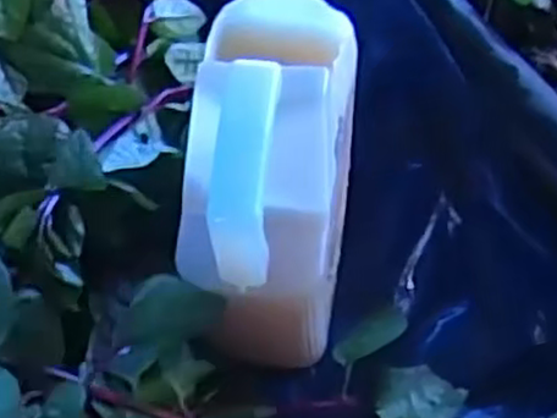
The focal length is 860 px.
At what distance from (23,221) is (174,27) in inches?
10.23

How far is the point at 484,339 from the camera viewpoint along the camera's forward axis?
722 mm

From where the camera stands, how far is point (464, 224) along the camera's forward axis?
729 millimetres

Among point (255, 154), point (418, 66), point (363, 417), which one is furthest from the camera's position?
point (418, 66)

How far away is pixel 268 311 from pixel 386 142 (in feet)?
0.772

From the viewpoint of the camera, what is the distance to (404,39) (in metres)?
0.740

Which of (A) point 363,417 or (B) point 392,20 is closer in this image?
(A) point 363,417

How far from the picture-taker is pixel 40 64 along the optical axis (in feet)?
2.193

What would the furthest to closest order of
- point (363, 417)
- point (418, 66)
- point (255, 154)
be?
point (418, 66) → point (363, 417) → point (255, 154)

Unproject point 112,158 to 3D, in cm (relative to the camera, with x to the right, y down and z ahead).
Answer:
(-12.5, -3.8, 64.7)

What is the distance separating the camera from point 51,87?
673mm

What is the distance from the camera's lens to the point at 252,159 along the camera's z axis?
0.475 m

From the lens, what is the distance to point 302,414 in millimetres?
677

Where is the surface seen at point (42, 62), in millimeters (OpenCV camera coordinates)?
(-185, -114, 668)

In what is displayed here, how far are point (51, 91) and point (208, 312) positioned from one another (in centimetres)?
22.9

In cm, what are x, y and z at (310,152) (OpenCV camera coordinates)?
(2.0, -3.5, 52.8)

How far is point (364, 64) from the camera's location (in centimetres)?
76.6

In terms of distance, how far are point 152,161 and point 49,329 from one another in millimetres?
161

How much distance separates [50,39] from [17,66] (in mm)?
33

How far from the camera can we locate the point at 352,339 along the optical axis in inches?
27.20

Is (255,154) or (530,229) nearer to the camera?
(255,154)

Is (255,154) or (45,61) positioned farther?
(45,61)

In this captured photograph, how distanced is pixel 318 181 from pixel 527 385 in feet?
0.972
